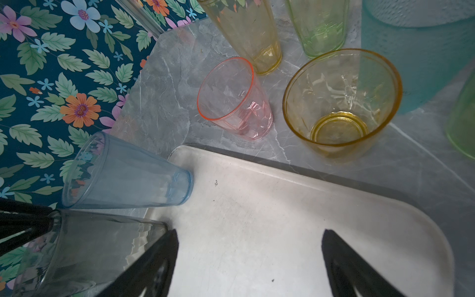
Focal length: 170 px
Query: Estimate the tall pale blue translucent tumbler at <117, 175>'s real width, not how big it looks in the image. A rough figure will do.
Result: roughly 79 mm
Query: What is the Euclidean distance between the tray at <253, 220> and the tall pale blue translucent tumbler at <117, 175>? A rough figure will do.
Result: roughly 169 mm
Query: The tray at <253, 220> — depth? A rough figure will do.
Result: roughly 220 mm
